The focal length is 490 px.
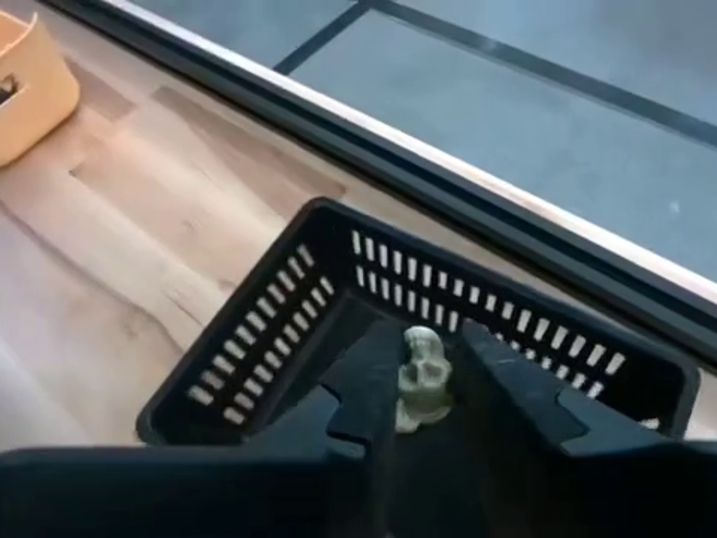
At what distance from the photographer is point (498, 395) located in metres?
0.08

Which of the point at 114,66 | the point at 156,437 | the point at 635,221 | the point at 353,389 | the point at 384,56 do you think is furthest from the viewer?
the point at 384,56

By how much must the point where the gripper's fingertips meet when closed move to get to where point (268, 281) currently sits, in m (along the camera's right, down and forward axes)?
(-0.053, -0.013, 0.086)

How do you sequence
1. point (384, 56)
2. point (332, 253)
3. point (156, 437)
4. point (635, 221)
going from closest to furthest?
point (156, 437) < point (332, 253) < point (635, 221) < point (384, 56)

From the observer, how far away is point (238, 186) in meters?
0.29

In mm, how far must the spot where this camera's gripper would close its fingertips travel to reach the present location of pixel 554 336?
89

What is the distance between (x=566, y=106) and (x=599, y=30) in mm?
374

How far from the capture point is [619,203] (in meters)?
1.20

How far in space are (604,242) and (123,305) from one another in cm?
24.2

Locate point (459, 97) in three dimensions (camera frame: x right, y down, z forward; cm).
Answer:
(31.0, -52.4, 146.4)

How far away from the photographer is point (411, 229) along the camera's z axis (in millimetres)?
254

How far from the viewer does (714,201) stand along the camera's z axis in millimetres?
1158

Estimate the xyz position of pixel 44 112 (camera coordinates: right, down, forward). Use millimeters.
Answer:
(-201, -100, 321)

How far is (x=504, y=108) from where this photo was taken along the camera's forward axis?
4.644ft

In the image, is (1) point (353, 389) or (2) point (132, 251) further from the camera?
(2) point (132, 251)

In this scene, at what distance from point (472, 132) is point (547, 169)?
0.24m

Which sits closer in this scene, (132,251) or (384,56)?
(132,251)

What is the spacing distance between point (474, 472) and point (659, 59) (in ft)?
5.52

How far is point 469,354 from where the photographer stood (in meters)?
0.09

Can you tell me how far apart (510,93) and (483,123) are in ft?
0.49

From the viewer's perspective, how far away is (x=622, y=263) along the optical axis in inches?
8.14

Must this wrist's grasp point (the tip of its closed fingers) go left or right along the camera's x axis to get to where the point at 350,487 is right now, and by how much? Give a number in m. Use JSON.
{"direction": "left", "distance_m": 0.018}

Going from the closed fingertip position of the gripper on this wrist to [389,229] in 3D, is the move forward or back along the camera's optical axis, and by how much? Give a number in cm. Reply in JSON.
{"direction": "forward", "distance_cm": 8.4}

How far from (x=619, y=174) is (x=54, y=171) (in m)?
1.29

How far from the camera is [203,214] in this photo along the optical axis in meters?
0.28

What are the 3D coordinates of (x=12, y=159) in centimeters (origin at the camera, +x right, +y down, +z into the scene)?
(-22.2, -7.1, 32.4)

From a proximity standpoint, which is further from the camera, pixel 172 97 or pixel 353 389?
pixel 172 97
